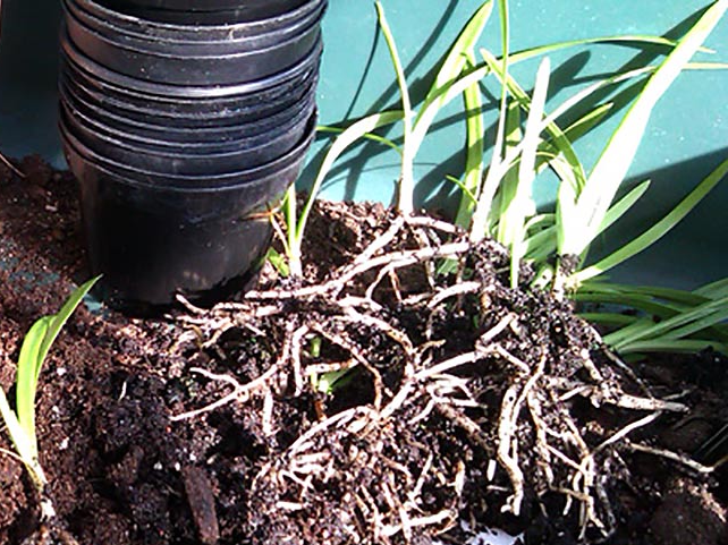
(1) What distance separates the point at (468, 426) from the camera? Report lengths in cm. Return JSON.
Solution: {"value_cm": 59.1}
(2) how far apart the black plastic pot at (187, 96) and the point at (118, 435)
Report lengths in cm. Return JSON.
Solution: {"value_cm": 12.8}
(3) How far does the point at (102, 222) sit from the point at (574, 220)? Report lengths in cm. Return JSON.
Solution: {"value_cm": 19.3}
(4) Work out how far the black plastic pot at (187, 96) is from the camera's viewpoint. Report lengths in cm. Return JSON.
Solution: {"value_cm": 57.2}
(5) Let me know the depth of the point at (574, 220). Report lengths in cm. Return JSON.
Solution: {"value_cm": 63.6}
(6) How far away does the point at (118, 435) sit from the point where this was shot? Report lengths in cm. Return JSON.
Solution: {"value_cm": 58.3}
